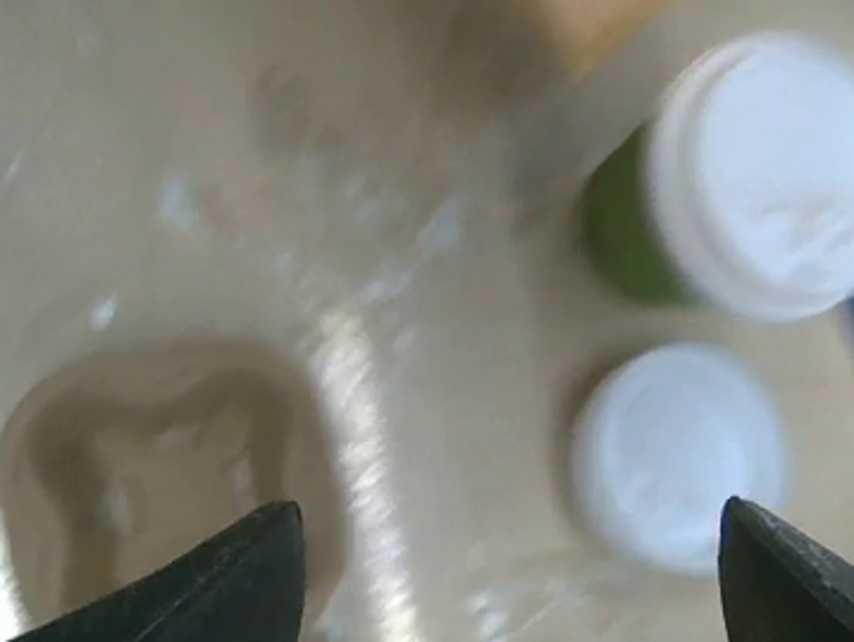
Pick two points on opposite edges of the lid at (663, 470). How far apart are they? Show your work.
Actual span ≈ 9.5 cm
Endpoints: (602, 534), (752, 378)
Span in the image = √((752 - 602)² + (534 - 378)²) = 216 px
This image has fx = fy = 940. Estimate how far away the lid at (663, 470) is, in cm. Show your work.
Distance from the camera = focal length · actual span / span in the image = 940 · 9.5 / 216 = 41.3 cm
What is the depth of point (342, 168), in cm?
36.4
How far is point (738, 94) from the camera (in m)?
0.284
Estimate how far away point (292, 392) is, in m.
0.316
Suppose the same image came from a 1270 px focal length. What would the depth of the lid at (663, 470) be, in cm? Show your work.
Distance from the camera = focal length · actual span / span in the image = 1270 · 9.5 / 216 = 55.9 cm
